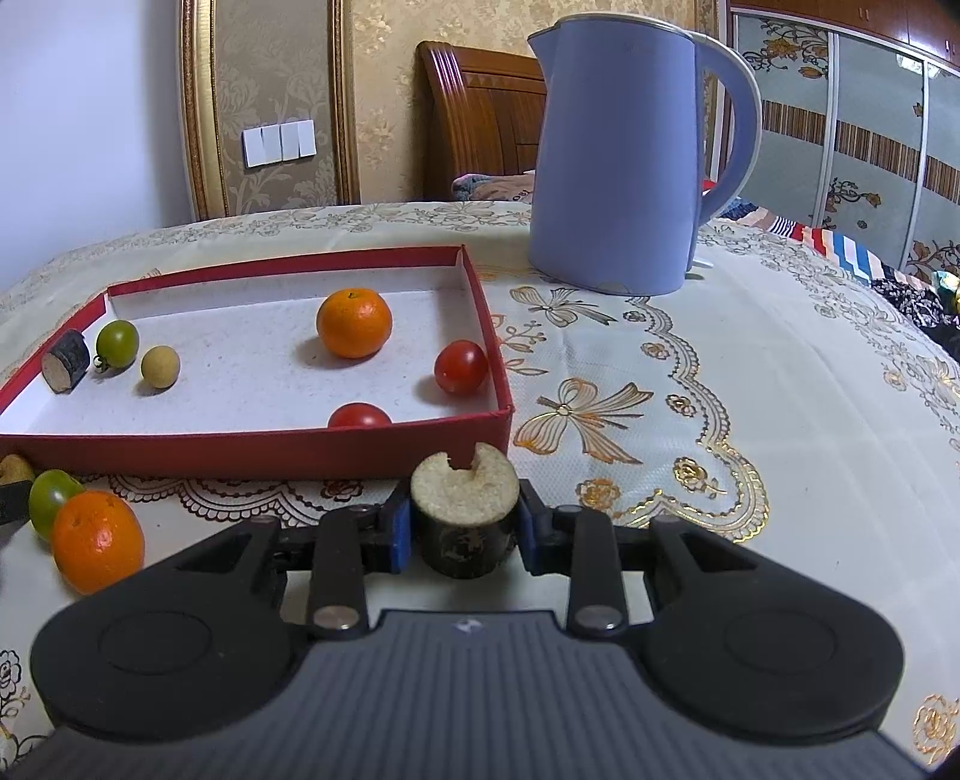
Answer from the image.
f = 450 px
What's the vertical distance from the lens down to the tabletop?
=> 13.7 cm
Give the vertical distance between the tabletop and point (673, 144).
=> 12.3 cm
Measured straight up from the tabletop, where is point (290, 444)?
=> 2.6 cm
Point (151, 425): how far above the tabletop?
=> 0.0 cm
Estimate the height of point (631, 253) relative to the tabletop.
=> 3.1 cm
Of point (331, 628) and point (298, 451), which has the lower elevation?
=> point (298, 451)
